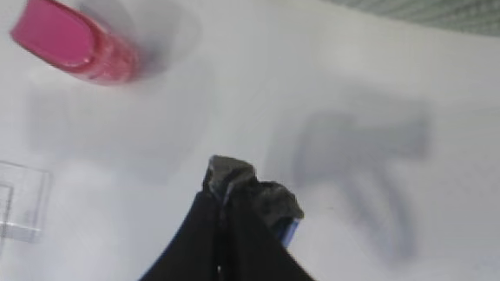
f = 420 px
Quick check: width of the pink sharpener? 0.02m.
